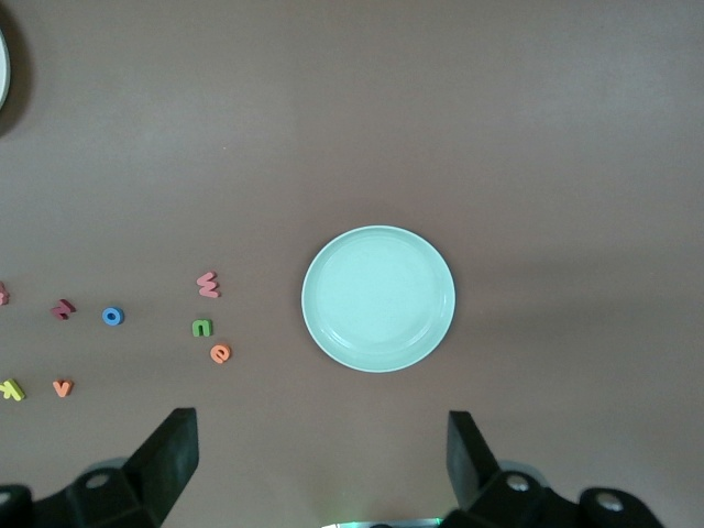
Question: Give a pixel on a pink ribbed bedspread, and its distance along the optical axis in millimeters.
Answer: no pink ribbed bedspread in view

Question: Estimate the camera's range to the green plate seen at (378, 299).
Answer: roughly 572 mm

